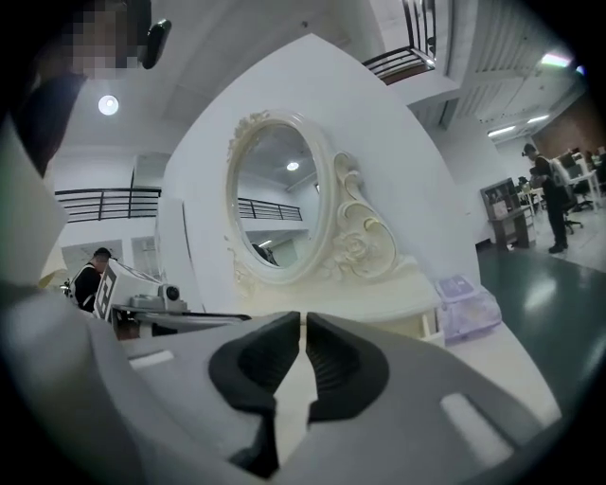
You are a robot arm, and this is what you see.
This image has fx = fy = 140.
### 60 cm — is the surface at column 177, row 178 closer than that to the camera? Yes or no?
No.

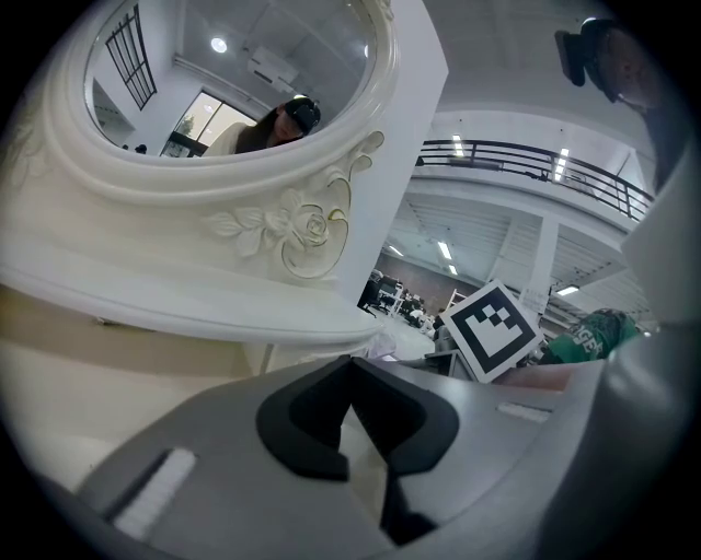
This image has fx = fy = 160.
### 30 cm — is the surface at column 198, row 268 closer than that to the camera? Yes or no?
Yes.

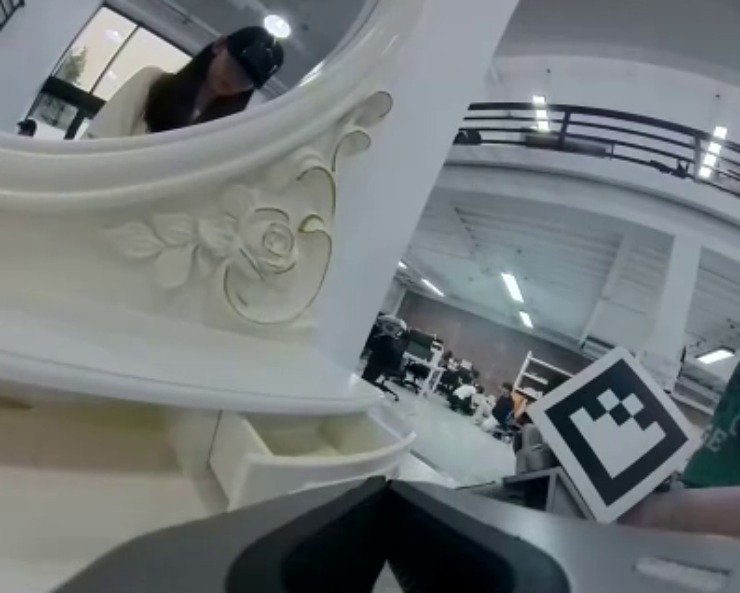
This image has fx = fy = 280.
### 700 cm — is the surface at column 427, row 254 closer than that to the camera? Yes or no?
Yes.

